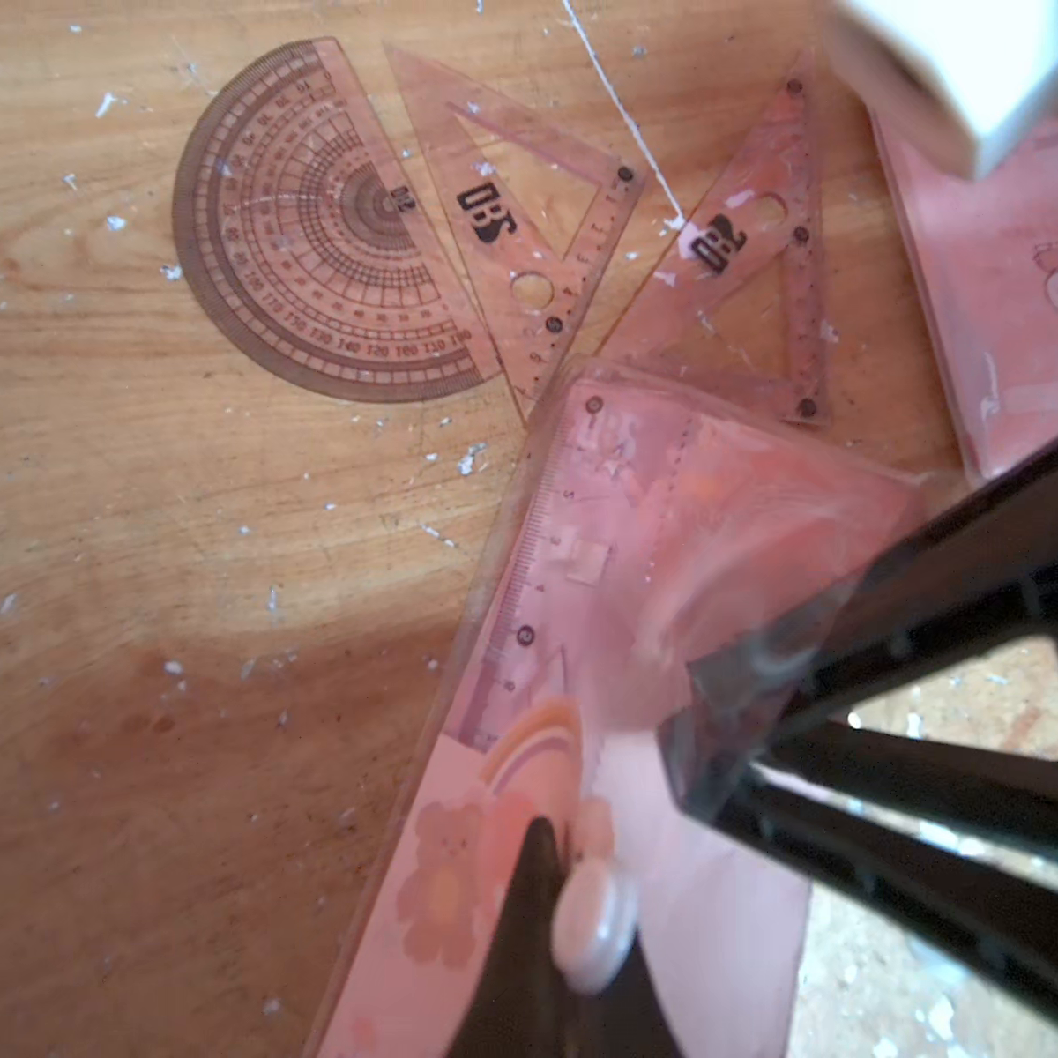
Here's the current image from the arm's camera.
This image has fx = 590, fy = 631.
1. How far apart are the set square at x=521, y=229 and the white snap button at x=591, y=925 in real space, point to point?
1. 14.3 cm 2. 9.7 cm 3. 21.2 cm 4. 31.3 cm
1
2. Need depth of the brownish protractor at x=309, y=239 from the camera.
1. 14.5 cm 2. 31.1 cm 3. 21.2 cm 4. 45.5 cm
1
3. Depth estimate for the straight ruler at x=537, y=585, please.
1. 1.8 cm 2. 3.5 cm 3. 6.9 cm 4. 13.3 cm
4
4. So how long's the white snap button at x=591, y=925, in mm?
17 mm
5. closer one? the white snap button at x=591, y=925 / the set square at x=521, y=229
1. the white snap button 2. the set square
1
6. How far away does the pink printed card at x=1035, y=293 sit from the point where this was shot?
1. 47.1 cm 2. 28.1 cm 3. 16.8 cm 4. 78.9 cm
3
